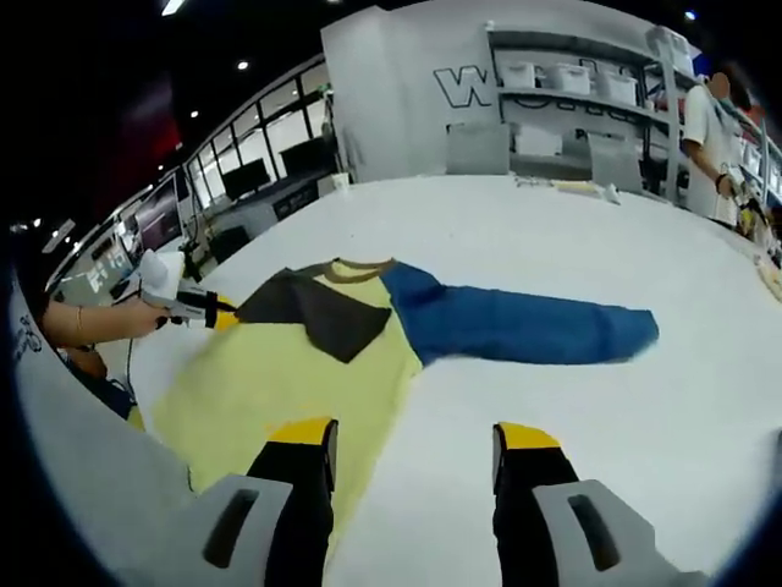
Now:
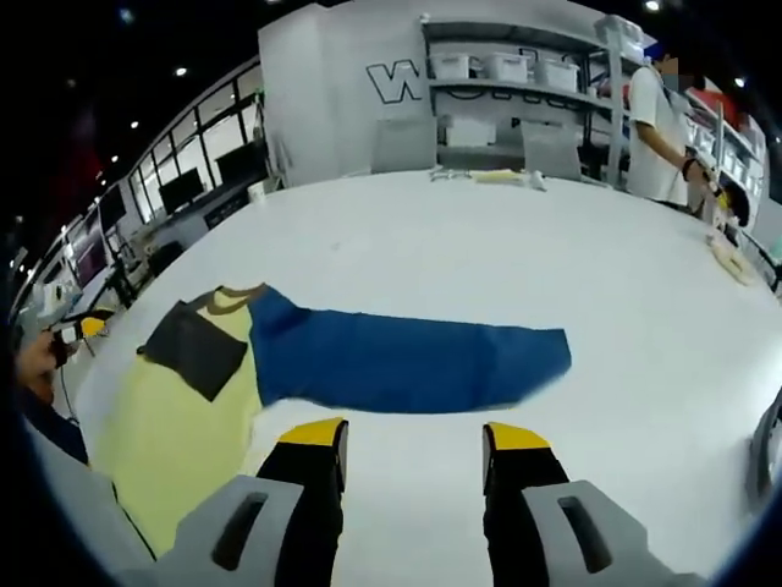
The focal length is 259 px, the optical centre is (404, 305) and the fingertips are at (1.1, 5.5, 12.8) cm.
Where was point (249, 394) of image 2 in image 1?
[405, 355]
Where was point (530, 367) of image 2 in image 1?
[633, 335]
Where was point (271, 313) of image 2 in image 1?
[412, 285]
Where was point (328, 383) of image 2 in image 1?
[484, 344]
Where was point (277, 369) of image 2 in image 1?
[429, 334]
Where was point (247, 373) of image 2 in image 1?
[394, 337]
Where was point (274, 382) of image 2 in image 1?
[428, 344]
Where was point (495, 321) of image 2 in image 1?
[603, 301]
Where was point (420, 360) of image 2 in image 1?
[557, 326]
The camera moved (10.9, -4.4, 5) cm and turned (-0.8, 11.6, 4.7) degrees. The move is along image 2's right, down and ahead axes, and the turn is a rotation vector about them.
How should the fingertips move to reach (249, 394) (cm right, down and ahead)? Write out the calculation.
In image 1: (405, 355)
Lens distortion: too large to triangulate
Depth ≈ 22.5 cm
Right of the camera ≈ -16.2 cm
Down from the camera ≈ 9.4 cm
Offset = (right, down, depth) - fingertips = (-16.2, 9.4, 22.5) - (1.1, 5.5, 12.8) = (-17.3, 3.9, 9.7) cm
If I closed now, would that point be between the fingertips? no
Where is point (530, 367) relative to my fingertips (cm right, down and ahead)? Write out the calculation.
In image 1: (633, 335)
Lens distortion: large, but it mostly cancels out here
Corrected for the turn = (633, 335) rotated by (0.8, -11.6, -4.7) degrees = (554, 313)
Disparity in y = 313 - 367 = -54 px
Pixels from centre = 313 - 305 = 8 px
Depth = (focal length · move down - pixels from centre · move ahead) / disparity = (259 · (-4.4) - 8 · 5) / (-54) = (-1139.6 - 40) / (-54) = -1179.6 / (-54) = 21.8 cm
Right of the camera ≈ 11.9 cm
Down from the camera ≈ 5.9 cm
Offset = (right, down, depth) - fingertips = (11.9, 5.9, 21.8) - (1.1, 5.5, 12.8) = (10.8, 0.4, 9.0) cm
If I closed now, would that point be between the fingertips? no
